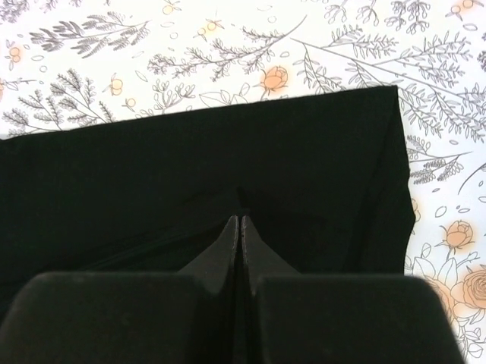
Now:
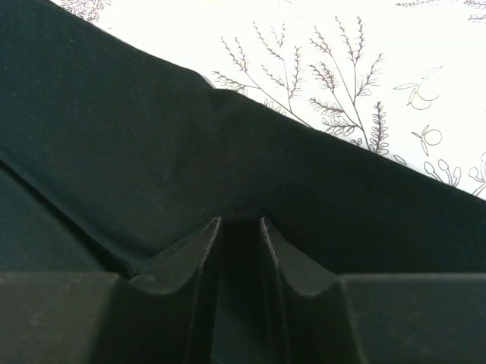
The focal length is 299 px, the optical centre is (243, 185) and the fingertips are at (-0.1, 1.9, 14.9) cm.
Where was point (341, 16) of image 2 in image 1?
[61, 74]
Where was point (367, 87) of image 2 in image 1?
[91, 97]
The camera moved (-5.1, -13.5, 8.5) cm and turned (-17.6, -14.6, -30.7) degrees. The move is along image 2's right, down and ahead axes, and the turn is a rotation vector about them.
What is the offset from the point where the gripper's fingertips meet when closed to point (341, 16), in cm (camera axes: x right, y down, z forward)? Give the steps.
Same point in image 1: (61, 74)
Lens distortion: small
Corrected for the turn = (61, 74) rotated by (17.6, 14.6, 30.7) degrees = (236, -100)
Parallax in y = -100 − 16 = -116 px
Pixels from centre = -100 − 185 = -285 px
Depth = (focal length × move down − pixels from centre × move ahead) ÷ parallax = (299 × (-13.5) − (-285) × 8.5) ÷ (-116) = (-4036.5 − (-2422.5)) ÷ (-116) = -1614 ÷ (-116) = 13.9 cm
Right of the camera = (x − centre x) × depth ÷ focal length = (341 − 243) × 13.9 ÷ 299 = 4.6 cm
Down from the camera = (y − centre y) × depth ÷ focal length = (16 − 185) × 13.9 ÷ 299 = -7.9 cm
From the fingertips = (right, down, depth) − fingertips = (4.6, -7.9, 13.9) − (-0.1, 1.9, 14.9) = (4.7, -9.8, -1.0) cm
Between the fingers? no
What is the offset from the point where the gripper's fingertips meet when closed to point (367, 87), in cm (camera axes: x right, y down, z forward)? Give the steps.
Same point in image 1: (91, 97)
Lens distortion: small
Corrected for the turn = (91, 97) rotated by (17.6, 14.6, 30.7) degrees = (252, -58)
Parallax in y = -58 − 87 = -145 px
Pixels from centre = -58 − 185 = -243 px
Depth = (focal length × move down − pixels from centre × move ahead) ÷ parallax = (299 × (-13.5) − (-243) × 8.5) ÷ (-145) = (-4036.5 − (-2065.5)) ÷ (-145) = -1971 ÷ (-145) = 13.6 cm
Right of the camera = (x − centre x) × depth ÷ focal length = (367 − 243) × 13.6 ÷ 299 = 5.6 cm
Down from the camera = (y − centre y) × depth ÷ focal length = (87 − 185) × 13.6 ÷ 299 = -4.5 cm
From the fingertips = (right, down, depth) − fingertips = (5.6, -4.5, 13.6) − (-0.1, 1.9, 14.9) = (5.7, -6.4, -1.3) cm
Between the fingers? no
